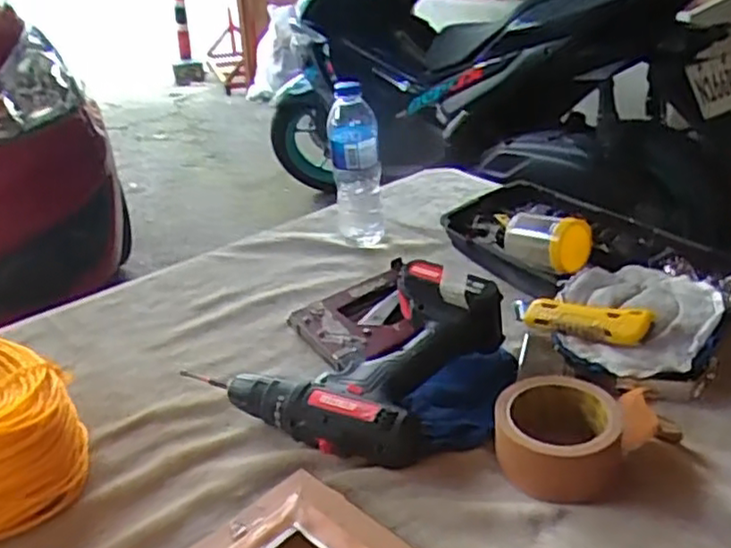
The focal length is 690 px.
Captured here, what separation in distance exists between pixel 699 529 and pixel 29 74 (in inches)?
79.03

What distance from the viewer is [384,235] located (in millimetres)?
969

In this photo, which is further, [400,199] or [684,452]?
[400,199]

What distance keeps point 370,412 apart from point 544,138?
1318mm

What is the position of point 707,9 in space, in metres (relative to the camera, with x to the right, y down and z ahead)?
(0.921, -0.714, 1.862)

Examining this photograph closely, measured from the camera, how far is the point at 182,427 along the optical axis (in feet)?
2.099

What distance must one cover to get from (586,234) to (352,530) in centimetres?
43.0

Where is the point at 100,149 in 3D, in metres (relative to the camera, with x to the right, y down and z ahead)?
(-0.842, -0.396, 2.196)

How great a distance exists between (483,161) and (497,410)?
5.209 ft

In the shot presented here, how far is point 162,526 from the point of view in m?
0.544

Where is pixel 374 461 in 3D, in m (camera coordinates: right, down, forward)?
(0.008, 0.159, 0.584)

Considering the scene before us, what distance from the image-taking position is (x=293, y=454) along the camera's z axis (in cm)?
59.9

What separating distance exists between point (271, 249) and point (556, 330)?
1.366ft

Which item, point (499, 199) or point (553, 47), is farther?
point (553, 47)

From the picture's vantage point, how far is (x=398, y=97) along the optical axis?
2.419m

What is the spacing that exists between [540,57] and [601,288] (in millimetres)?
1209

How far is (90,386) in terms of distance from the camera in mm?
702

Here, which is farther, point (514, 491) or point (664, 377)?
point (664, 377)

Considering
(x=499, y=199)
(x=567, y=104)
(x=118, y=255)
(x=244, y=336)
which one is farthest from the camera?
(x=118, y=255)

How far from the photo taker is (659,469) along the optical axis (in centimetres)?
55.6

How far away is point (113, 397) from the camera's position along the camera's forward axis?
686 mm

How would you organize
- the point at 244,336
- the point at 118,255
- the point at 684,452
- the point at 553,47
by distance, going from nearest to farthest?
the point at 684,452, the point at 244,336, the point at 553,47, the point at 118,255

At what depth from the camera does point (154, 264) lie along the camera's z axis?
9.297ft
